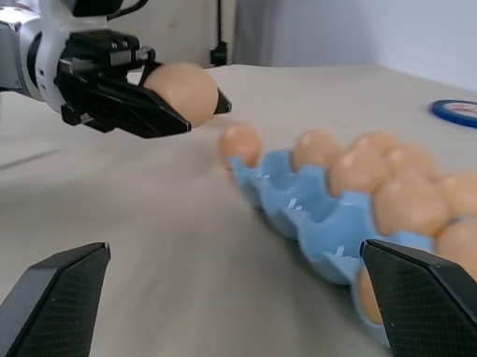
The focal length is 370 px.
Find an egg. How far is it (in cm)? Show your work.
Pixel: (183, 84)
Edge pixels: (160, 66), (214, 110)
Size in pixels = √((214 - 160)² + (110 - 66)²) = 70 px
Physical size ≈ 4.7 cm
Depth = focal length · physical size / size in pixels = 370 · 4.7 / 70 = 24.8 cm
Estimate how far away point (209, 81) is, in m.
0.255
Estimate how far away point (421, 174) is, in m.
0.233
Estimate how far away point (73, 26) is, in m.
0.246
